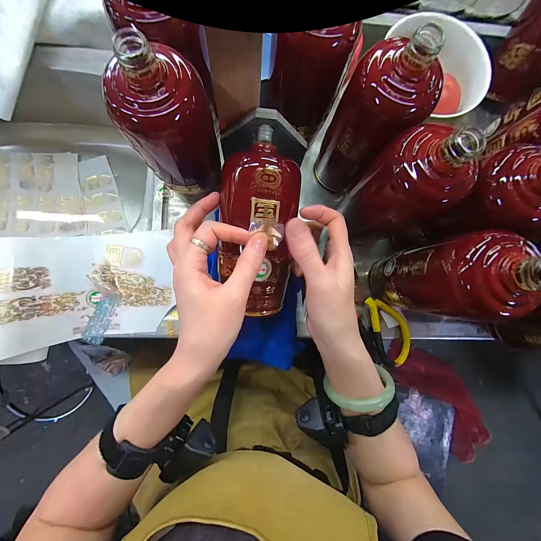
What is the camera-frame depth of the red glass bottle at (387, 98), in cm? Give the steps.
Opposite edges: (443, 36), (314, 166)
Physical span parallel to the image plane ≈ 21.0 cm
Span in pixels = √((443 − 314)² + (166 − 36)²) = 183 px
Focal length ≈ 240 px
Distance from the camera = focal length × physical span ÷ span in pixels = 240 × 21.0 ÷ 183 = 27.5 cm
